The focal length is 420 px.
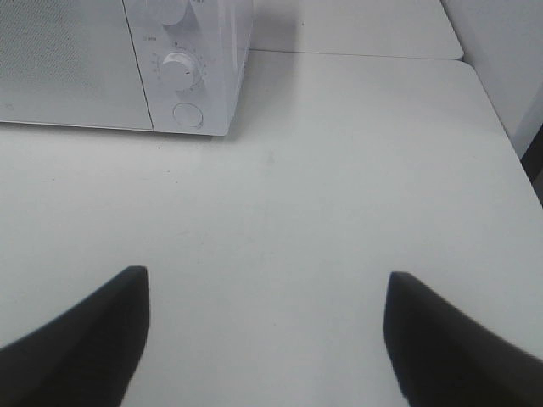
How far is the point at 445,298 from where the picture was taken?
1.260 feet

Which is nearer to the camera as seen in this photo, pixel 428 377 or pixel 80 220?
pixel 428 377

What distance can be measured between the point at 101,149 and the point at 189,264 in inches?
8.26

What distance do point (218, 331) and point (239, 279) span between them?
0.05m

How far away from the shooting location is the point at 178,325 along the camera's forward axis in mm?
370

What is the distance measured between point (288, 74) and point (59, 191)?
351 mm

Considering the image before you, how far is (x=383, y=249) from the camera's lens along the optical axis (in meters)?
0.42

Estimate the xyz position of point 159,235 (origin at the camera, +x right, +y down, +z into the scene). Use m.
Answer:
(-0.116, 0.048, 0.435)

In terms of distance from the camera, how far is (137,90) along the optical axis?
1.554 ft

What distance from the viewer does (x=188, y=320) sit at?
0.37m

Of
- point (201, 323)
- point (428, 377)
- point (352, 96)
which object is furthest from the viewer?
point (352, 96)

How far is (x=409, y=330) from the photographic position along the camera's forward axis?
0.347ft

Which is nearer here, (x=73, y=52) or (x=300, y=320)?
(x=300, y=320)

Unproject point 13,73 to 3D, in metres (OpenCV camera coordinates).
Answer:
(-0.282, -0.125, 0.466)

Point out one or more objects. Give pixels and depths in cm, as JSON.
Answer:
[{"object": "microwave", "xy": [128, 59], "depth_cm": 44.7}]

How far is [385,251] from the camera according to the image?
1.375 ft

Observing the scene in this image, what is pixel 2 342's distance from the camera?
0.36m

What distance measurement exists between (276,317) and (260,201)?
0.446ft
